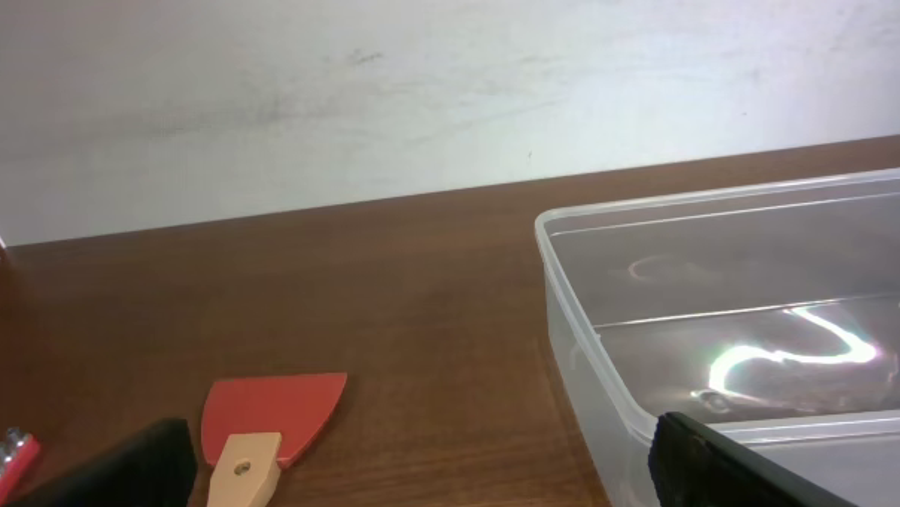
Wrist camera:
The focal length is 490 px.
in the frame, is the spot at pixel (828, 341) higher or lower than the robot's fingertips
higher
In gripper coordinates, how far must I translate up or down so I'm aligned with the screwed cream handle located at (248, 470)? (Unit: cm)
15.3 down
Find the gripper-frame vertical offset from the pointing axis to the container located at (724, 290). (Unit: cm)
9.5 down
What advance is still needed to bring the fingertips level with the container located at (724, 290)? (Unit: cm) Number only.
23.9
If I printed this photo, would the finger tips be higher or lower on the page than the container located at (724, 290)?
lower
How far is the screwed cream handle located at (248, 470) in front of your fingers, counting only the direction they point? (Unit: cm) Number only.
12.7
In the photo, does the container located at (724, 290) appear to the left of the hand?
no
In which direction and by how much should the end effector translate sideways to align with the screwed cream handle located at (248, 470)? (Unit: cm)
10.2 left
